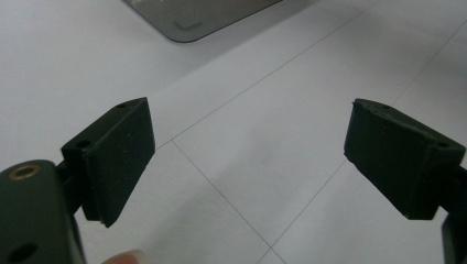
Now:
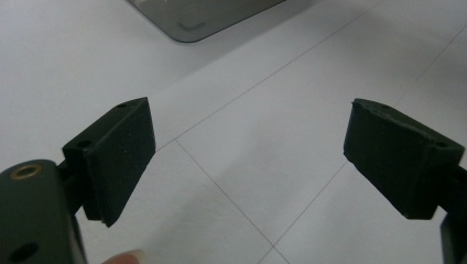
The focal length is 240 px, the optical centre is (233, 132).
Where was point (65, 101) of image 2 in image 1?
[60, 102]
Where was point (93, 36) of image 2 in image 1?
[89, 37]
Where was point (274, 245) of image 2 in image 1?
[272, 247]
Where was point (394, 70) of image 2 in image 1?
[392, 70]
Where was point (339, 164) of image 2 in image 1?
[338, 164]
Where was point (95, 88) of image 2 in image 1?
[91, 89]
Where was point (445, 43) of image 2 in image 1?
[443, 42]
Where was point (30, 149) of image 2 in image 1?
[24, 150]
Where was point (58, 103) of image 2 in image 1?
[54, 104]
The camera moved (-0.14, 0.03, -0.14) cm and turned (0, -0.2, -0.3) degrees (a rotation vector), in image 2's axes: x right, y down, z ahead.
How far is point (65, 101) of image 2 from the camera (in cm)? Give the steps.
Same point in image 1: (60, 102)
Lens distortion: small
With the camera's turn undone = (60, 102) rotated by (0, 0.2, 0.3) degrees = (61, 101)
Shift in x = 61 - 65 = -4 px, too small to triangulate
Estimated depth ≈ 17.5 cm
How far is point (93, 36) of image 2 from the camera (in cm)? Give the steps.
Same point in image 1: (89, 37)
Lens distortion: small
With the camera's turn undone = (89, 37) rotated by (0, 0.2, 0.3) degrees = (91, 36)
Shift in x = 91 - 93 = -2 px, too small to triangulate
Estimated depth ≈ 21.7 cm
